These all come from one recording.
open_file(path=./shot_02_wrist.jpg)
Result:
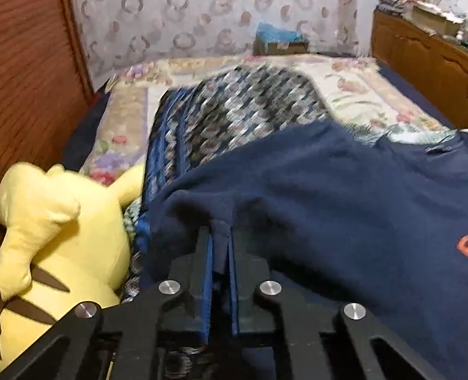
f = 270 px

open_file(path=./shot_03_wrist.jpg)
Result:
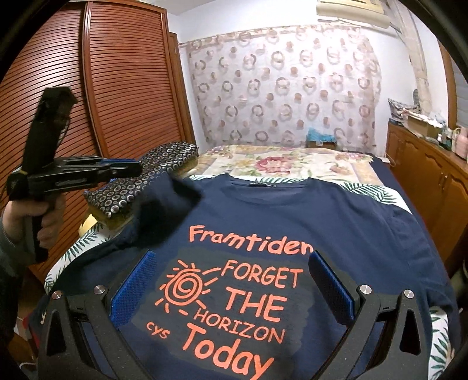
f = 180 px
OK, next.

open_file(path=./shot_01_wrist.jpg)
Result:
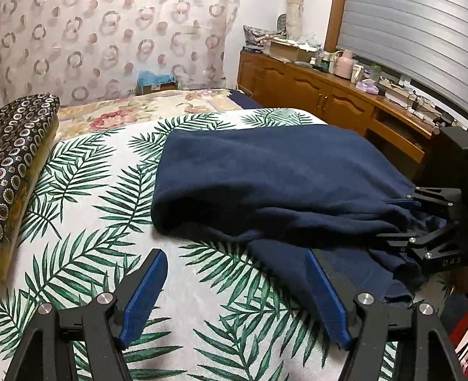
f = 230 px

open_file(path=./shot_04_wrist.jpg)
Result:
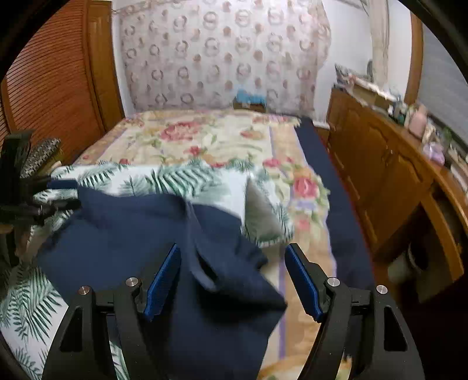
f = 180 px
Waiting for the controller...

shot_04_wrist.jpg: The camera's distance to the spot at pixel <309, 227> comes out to 55.3 centimetres.
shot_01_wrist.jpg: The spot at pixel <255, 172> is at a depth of 21.2 centimetres.
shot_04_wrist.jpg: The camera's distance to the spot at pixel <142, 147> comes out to 94.1 centimetres.
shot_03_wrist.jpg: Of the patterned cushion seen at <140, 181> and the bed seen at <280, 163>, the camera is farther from the bed.
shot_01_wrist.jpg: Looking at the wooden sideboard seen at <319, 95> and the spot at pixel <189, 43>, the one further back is the spot at pixel <189, 43>.
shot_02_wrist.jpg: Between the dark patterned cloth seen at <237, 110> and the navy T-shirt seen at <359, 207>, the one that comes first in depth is the navy T-shirt.
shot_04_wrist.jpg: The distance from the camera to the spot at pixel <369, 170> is 105.1 centimetres.
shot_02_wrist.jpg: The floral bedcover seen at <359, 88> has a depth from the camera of 99.2 centimetres.
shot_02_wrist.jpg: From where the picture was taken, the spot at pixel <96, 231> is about 35.6 centimetres away.
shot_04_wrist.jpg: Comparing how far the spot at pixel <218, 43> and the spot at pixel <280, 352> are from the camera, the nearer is the spot at pixel <280, 352>.
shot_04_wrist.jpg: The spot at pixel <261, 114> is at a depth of 127.7 centimetres.
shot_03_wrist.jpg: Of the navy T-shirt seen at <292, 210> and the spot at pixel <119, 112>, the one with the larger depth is the spot at pixel <119, 112>.
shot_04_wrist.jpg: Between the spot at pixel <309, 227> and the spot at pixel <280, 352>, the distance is 38.4 centimetres.
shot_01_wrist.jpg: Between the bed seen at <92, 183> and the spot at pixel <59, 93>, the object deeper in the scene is the spot at pixel <59, 93>.
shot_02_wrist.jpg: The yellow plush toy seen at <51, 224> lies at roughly 29.6 centimetres from the camera.
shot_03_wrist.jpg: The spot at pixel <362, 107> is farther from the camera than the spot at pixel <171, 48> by 36.0 centimetres.
